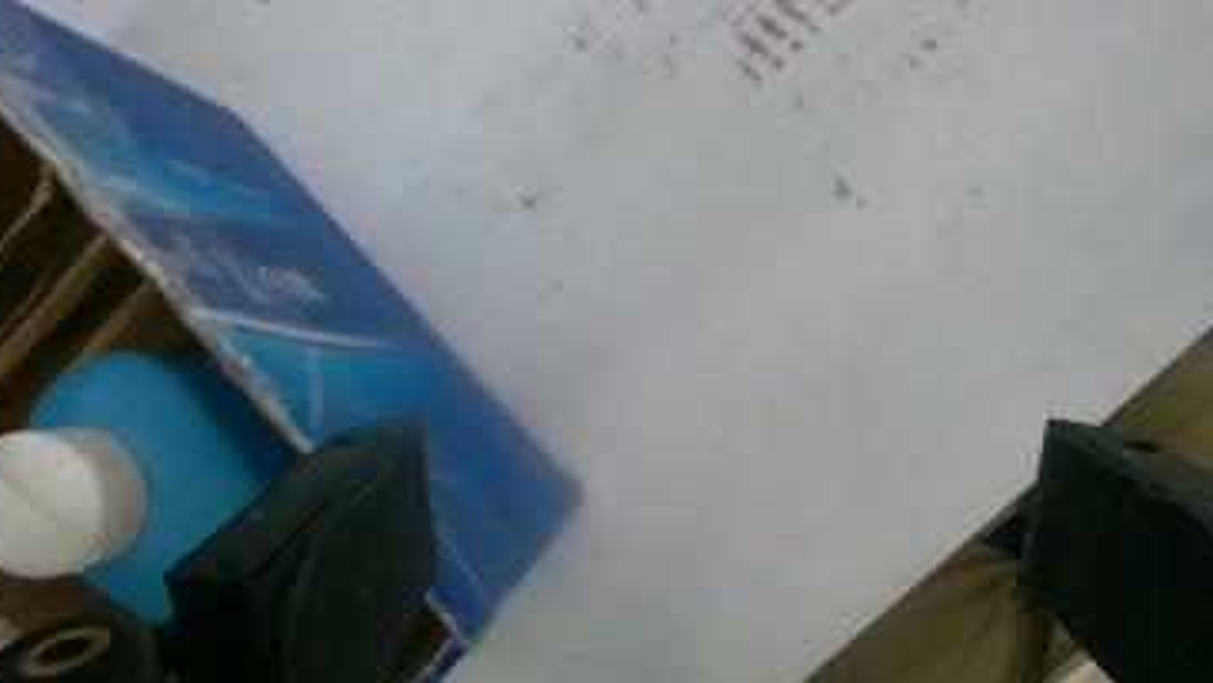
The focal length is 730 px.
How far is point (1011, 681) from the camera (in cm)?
46.1
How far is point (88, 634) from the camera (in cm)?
6.1
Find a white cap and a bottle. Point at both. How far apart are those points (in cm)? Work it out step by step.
White cap: pixel (51, 488), depth ~ 15.2 cm
Bottle: pixel (94, 491), depth ~ 15.8 cm
Gap in the image plane ~ 0.5 cm
Depth gap = 15.8 - 15.2 = 0.6 cm
Straight-line distance = sqrt(gap in the image plane**2 + depth gap**2) = sqrt(0.5**2 + 0.6**2) = 0.8 cm
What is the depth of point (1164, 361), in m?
0.336
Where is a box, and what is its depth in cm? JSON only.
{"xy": [171, 211], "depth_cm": 20.4}
